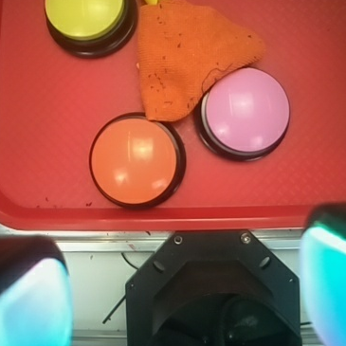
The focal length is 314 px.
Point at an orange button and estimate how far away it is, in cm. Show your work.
Location: (136, 160)
Edges: (93, 144), (180, 181)
Span in the image = √((180 - 93)² + (181 - 144)²) = 95 px
Physical span ≈ 8.4 cm
Depth = focal length · physical span / span in the image = 314 · 8.4 / 95 = 27.8 cm
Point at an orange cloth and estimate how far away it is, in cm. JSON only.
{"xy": [183, 58], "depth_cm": 26.9}
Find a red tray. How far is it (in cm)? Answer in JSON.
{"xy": [334, 34], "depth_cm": 31.5}
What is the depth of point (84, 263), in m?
0.302
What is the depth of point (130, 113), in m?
0.302
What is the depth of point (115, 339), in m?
0.298
